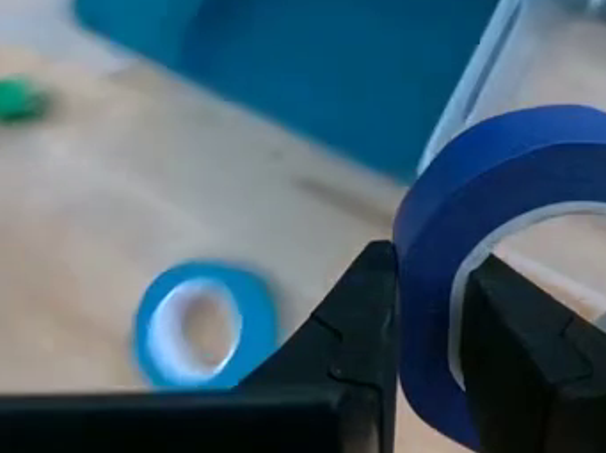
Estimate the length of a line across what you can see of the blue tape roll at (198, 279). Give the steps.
Physical span: about 6.2 cm
Edges: (135, 325), (276, 325)
Span in the image = 276 - 135 = 141 px
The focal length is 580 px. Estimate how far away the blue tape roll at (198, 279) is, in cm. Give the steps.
Depth = focal length * physical span / span in the image = 580 * 6.2 / 141 = 25.5 cm
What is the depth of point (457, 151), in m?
0.098
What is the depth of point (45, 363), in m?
0.285
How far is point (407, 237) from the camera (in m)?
0.094
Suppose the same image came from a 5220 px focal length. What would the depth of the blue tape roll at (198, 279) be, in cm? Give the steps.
Depth = focal length * physical span / span in the image = 5220 * 6.2 / 141 = 229.5 cm
